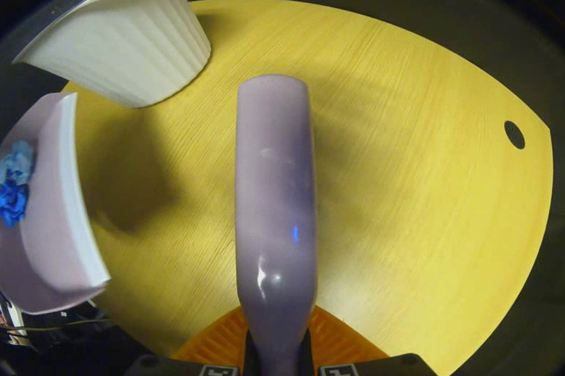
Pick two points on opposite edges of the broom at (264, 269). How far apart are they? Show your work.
Real size: about 3.2 cm
Opposite edges: (236, 270), (316, 268)
Size in the image = sqrt((316 - 236)^2 + (270 - 268)^2) = 80 px
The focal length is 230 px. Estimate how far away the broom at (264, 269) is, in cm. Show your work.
Depth = focal length * real size / size in the image = 230 * 3.2 / 80 = 9.2 cm
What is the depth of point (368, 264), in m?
0.137
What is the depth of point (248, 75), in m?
0.146
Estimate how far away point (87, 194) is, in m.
0.163
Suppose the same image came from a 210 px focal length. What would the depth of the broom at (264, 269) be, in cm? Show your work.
Depth = focal length * real size / size in the image = 210 * 3.2 / 80 = 8.4 cm
